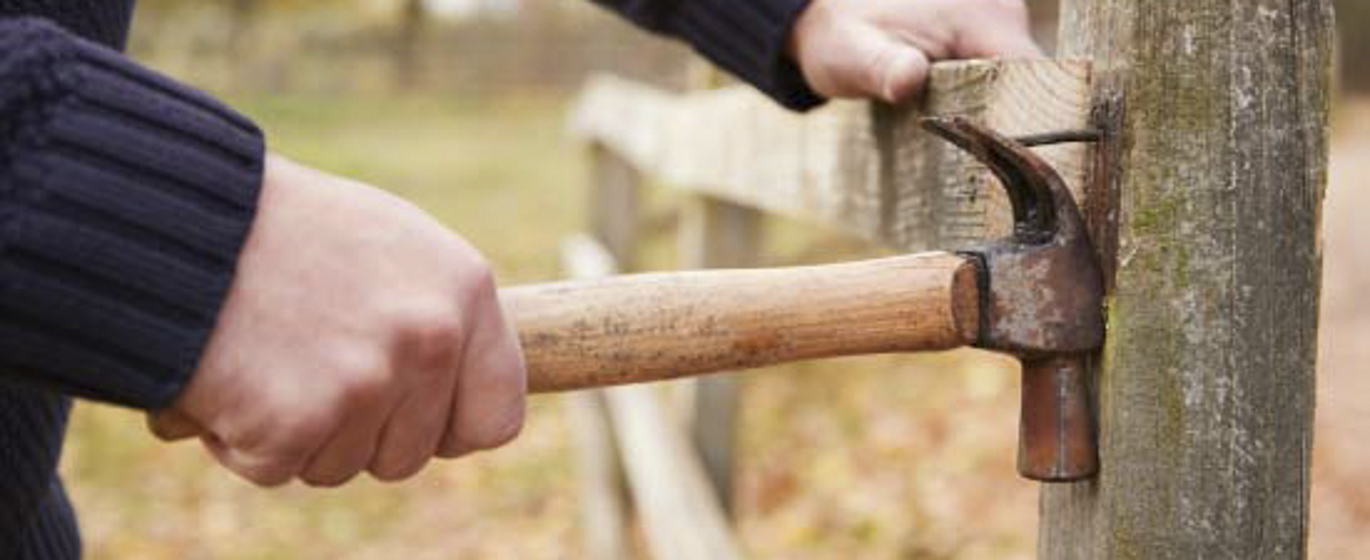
The wooden hammer handle located at column 741, row 317 is roughly 3 centimetres across.
Looking through the camera, the metal hammer head located at column 1039, row 302 is about 79 centimetres away.
A ruler laid along the metal hammer head located at column 1039, row 302 would read about 12 centimetres.
The actual distance between the metal hammer head located at column 1039, row 302 and the wooden hammer handle located at column 741, row 317 is close to 10 centimetres.
